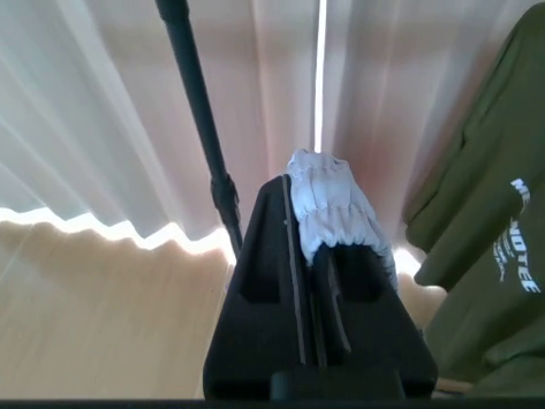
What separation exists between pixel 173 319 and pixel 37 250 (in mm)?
628

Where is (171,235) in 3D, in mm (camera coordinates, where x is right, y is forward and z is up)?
(-374, 1376, -114)

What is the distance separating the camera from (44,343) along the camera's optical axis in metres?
1.216

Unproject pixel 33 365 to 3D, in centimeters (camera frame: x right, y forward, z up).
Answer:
(-76.7, 118.5, -51.9)

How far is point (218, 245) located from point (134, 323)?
376mm

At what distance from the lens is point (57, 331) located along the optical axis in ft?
4.048

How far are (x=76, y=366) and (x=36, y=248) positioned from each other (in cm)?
50.5

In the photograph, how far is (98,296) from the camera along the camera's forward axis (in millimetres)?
1284

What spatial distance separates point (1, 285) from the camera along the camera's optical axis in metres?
1.338

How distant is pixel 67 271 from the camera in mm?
1346

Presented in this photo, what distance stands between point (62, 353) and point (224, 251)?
2.008 ft

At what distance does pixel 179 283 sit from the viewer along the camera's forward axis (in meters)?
1.282

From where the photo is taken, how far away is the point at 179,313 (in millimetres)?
1226

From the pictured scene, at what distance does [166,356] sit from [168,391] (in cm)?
10.1

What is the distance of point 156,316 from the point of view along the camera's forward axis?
1.228 metres

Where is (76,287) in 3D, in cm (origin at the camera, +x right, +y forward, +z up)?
(-69.3, 131.0, -29.3)

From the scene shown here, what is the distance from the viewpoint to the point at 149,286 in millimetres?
1287

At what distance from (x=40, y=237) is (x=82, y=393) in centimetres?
63.2
